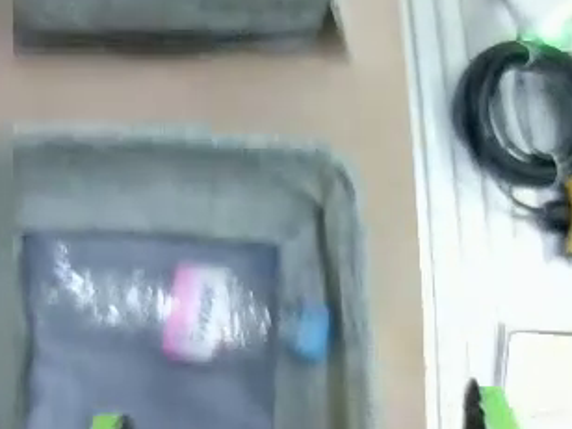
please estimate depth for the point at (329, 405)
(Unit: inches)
15.8
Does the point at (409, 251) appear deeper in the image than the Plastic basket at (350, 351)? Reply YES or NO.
YES
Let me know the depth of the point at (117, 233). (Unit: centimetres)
40.9
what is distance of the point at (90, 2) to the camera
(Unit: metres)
0.387
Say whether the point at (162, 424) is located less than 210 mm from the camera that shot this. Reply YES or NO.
NO
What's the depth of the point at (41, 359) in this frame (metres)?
0.388
